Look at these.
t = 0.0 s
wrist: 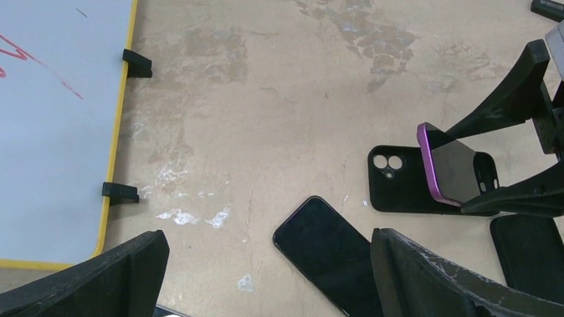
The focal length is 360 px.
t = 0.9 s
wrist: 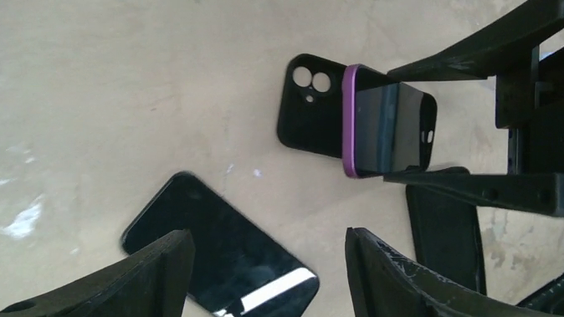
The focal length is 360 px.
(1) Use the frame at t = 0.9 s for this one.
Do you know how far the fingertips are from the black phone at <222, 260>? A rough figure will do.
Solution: 0.13 metres
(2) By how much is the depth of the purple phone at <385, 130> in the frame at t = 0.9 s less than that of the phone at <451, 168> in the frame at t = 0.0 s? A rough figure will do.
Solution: 0.09 metres
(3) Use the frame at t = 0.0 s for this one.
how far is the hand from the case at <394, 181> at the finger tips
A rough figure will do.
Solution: 0.28 metres
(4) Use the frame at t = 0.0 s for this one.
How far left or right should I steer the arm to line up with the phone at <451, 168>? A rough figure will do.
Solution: 0.16 metres to the right
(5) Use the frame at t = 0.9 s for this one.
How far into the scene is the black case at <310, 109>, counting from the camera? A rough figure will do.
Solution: 0.29 metres
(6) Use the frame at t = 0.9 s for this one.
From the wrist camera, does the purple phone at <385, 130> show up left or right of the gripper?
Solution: right
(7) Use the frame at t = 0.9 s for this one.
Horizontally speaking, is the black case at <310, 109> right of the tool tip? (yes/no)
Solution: yes
